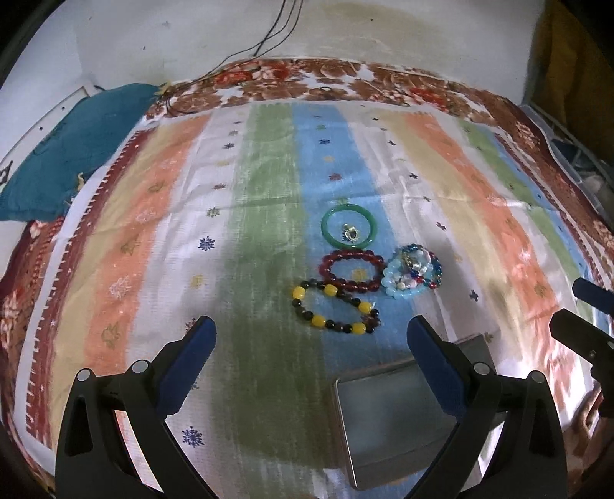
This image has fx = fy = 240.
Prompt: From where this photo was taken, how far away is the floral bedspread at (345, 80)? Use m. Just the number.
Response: 0.633

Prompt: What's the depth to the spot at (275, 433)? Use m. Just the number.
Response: 0.164

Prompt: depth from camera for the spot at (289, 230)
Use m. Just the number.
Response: 0.306

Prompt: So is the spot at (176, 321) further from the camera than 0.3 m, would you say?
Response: Nope

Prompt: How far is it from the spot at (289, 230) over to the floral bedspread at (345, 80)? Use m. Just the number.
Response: 0.658

